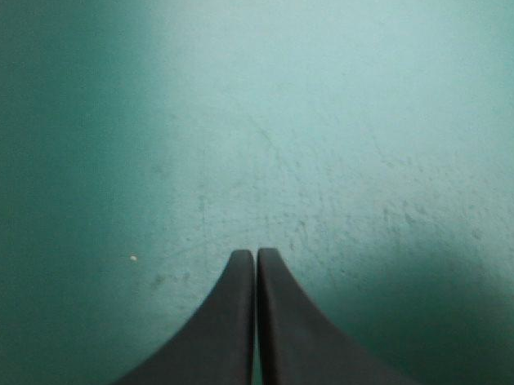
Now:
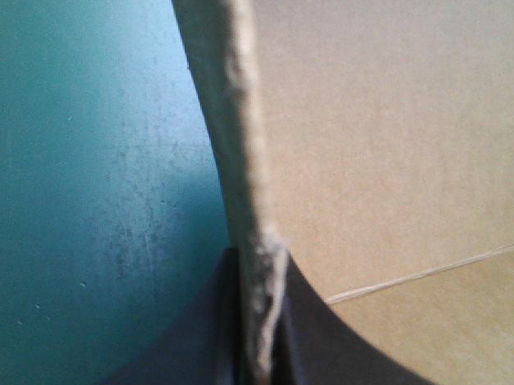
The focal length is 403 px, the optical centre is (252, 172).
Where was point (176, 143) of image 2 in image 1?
[353, 219]
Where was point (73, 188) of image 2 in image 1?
hidden
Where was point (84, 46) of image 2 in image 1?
[266, 128]
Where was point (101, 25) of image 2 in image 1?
[279, 110]
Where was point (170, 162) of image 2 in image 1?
[351, 238]
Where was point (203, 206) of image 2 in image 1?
[388, 285]
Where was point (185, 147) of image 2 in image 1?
[362, 224]
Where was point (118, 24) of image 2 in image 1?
[292, 110]
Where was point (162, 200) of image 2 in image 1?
[348, 276]
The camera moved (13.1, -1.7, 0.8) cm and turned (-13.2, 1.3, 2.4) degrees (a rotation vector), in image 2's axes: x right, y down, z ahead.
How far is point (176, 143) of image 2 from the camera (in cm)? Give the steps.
In image 1: (353, 219)
Lens distortion: small
With the camera's turn undone = (353, 219) rotated by (13.2, -1.3, -2.4) degrees = (343, 122)
Disparity in x = 343 - 176 = 167 px
Pixels from centre = 343 - 252 = 91 px
Depth = (focal length × move right - pixels from centre × move ahead) / disparity = (403 × 13.1 - 91 × 0.8) / 167 = (5279.3 - 72.8) / 167 = 5206.5 / 167 = 31.2 cm
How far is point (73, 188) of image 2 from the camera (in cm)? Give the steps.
In image 1: hidden, so can't triangulate
Estimated depth ≈ 28.9 cm
